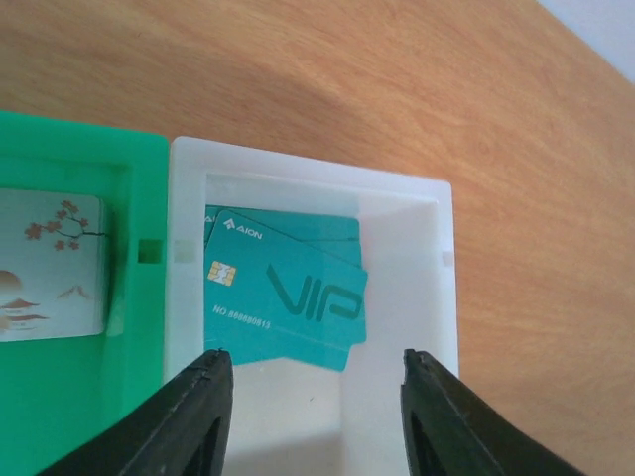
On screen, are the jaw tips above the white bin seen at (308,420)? Yes.
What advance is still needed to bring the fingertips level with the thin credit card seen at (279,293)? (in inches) 3.1 in in the pointing direction.
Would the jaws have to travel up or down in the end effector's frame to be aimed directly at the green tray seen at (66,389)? It's down in the gripper's frame.
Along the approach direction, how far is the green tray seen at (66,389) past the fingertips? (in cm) The green tray seen at (66,389): 4.2 cm.
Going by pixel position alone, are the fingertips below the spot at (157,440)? No.
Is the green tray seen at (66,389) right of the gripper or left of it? Left!
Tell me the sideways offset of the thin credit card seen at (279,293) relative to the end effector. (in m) Should be 0.018 m left.
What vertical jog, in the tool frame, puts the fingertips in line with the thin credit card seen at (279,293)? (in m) Go 0.031 m down.
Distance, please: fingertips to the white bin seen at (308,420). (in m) Around 0.135 m, I'd say.
